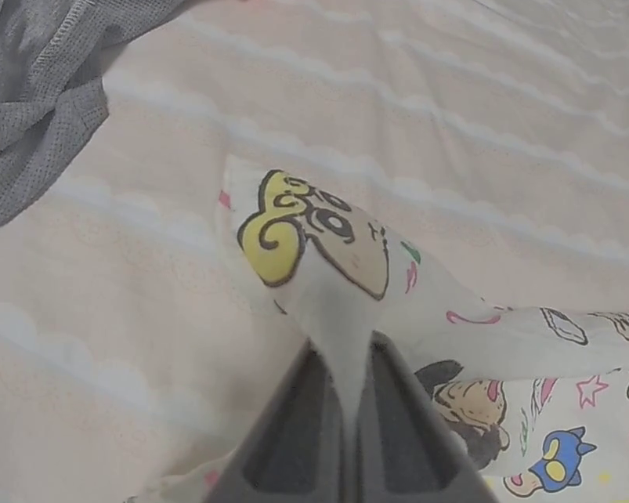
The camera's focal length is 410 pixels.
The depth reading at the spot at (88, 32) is 20.2 centimetres.
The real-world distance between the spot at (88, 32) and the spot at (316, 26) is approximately 17.6 centimetres.
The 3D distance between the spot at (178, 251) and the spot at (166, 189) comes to 3.7 centimetres.
